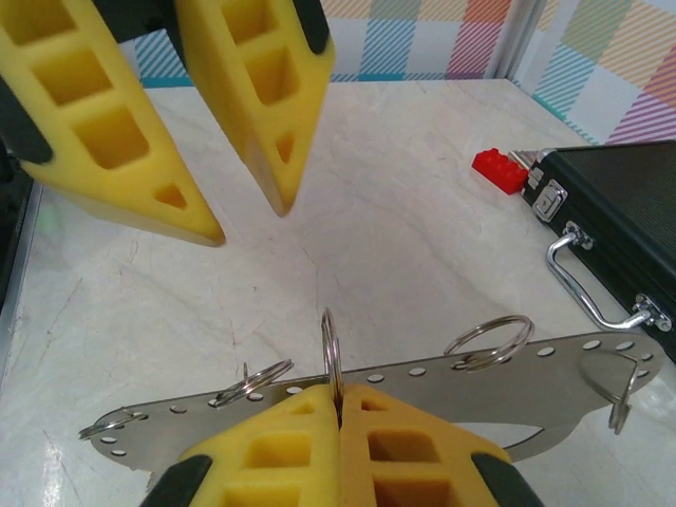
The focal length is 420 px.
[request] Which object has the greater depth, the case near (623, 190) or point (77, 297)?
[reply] case near (623, 190)
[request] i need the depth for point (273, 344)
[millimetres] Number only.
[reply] 314
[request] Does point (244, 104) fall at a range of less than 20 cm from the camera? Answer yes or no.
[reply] Yes
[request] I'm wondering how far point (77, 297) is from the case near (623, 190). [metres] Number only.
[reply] 0.500
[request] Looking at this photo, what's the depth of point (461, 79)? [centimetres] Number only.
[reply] 71.3
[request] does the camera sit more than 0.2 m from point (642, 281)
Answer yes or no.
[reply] Yes
